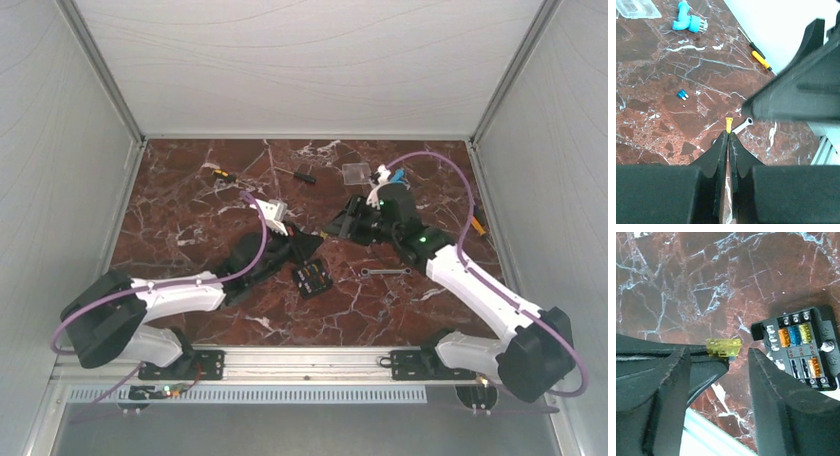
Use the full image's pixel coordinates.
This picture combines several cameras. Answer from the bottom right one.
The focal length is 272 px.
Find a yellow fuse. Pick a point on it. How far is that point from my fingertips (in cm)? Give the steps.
Where the fingertips would meet: at (710, 352), depth ≈ 14.9 cm
Yellow fuse: at (723, 347), depth ≈ 15.6 cm
Ahead = object depth - fingertip depth = 15.6 - 14.9 = 0.7 cm
Right of the fingertips ≈ 0.8 cm
Down from the fingertips ≈ -0.2 cm
Distance = √(ahead² + right² + down²) = √(0.7² + 0.8² + (-0.2)²) = 1.1 cm
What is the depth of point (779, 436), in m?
0.071
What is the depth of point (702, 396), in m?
0.445
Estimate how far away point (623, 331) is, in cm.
61.8
